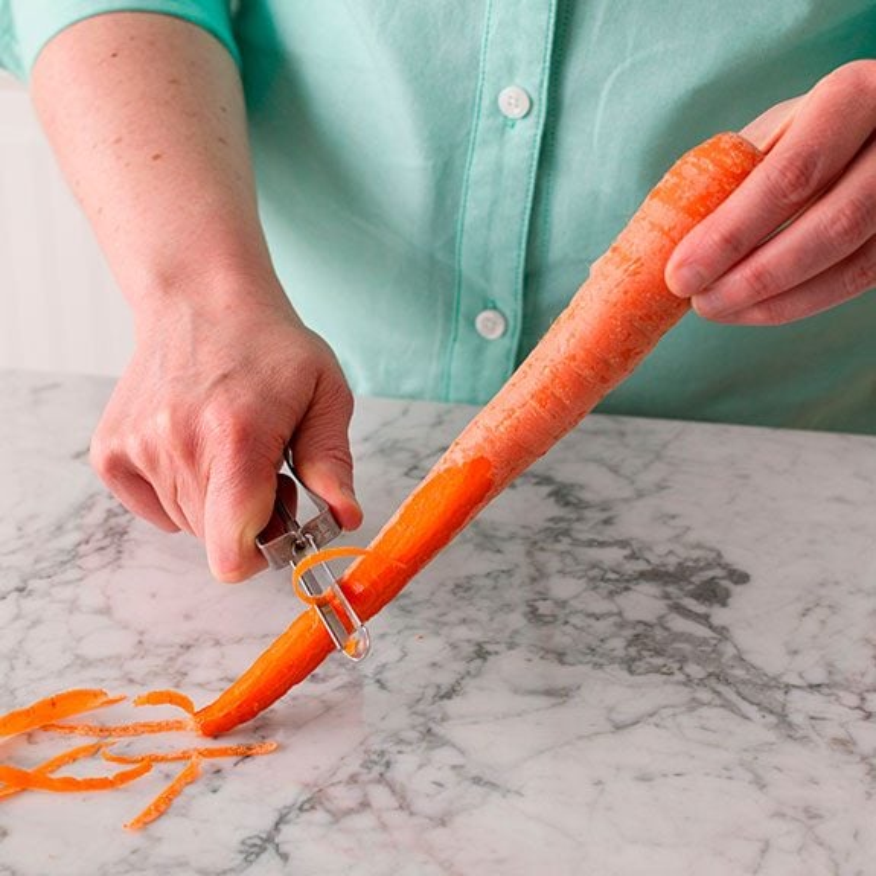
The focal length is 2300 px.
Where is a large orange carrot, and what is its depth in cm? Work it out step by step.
Position in the image: (520, 413)
Opposite edges: (218, 733), (753, 148)
Size in pixels = √((753 − 218)² + (733 − 148)²) = 793 px
Actual size ≈ 25.0 cm
Depth = focal length × actual size / size in pixels = 2300 × 25.0 / 793 = 72.5 cm
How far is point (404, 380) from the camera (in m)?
0.907
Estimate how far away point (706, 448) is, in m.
0.825
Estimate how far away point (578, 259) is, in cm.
84.8
